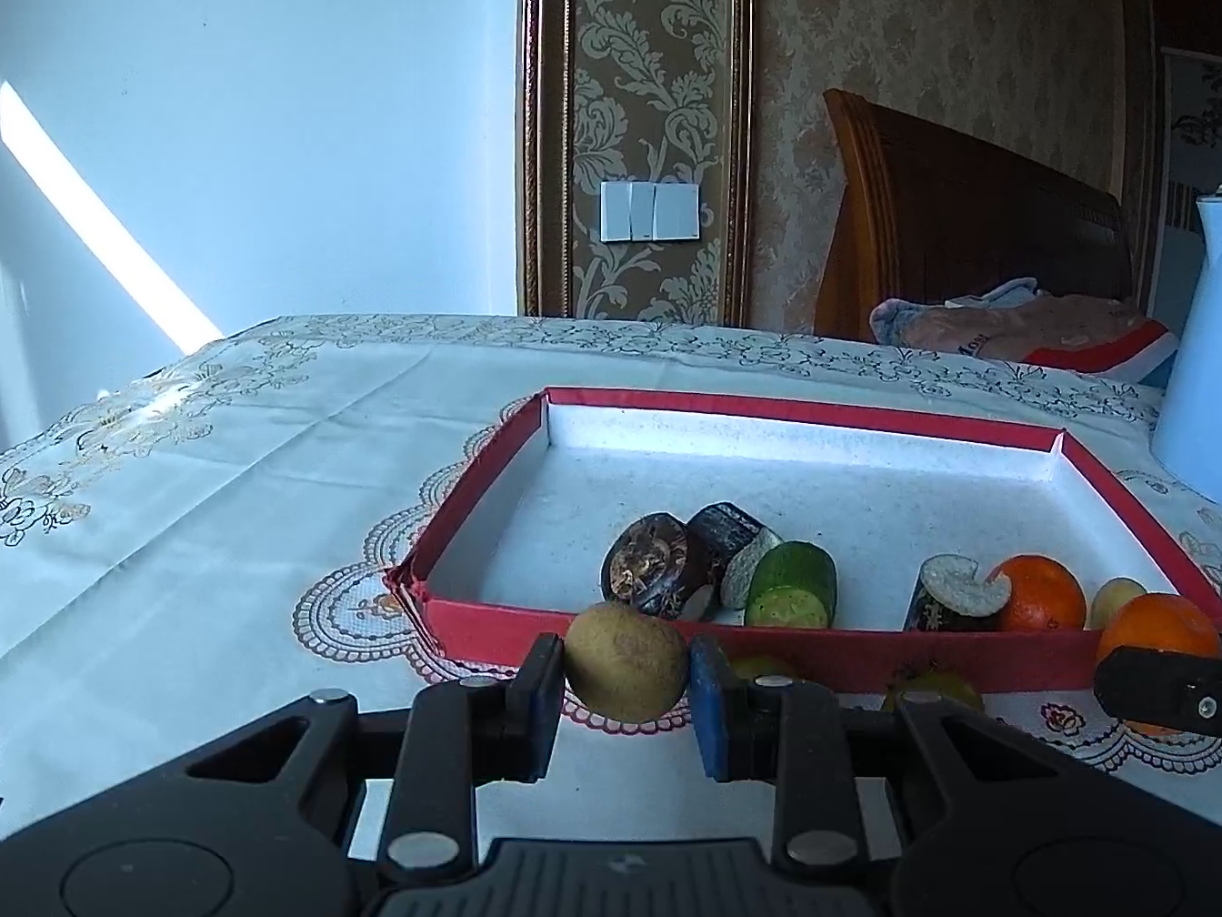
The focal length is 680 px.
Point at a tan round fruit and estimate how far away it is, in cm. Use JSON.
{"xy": [624, 659], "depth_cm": 14.3}
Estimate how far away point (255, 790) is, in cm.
6.5
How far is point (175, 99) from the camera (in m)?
0.621
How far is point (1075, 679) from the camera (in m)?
0.202
